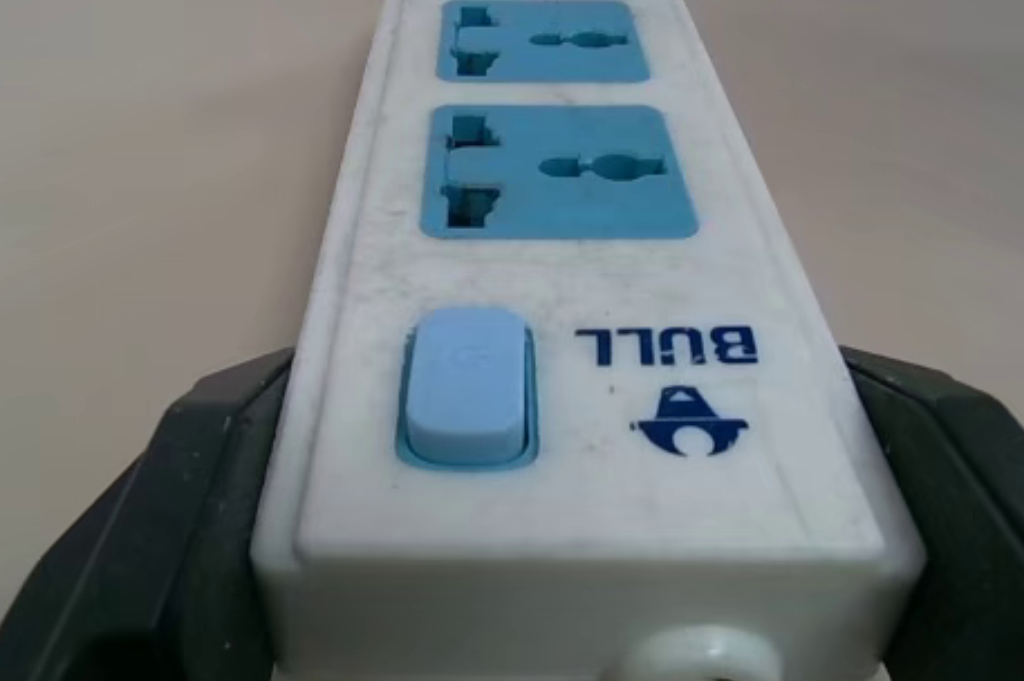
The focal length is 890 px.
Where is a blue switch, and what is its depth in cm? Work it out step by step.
Location: (471, 384)
Edges: (402, 387), (529, 387)
Apparent size = 529 - 402 = 127 px
True size ~ 1.1 cm
Depth = focal length * true size / apparent size = 890 * 1.1 / 127 = 7.7 cm
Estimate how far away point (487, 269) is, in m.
0.096
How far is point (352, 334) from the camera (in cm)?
8.8
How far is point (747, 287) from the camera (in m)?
0.093
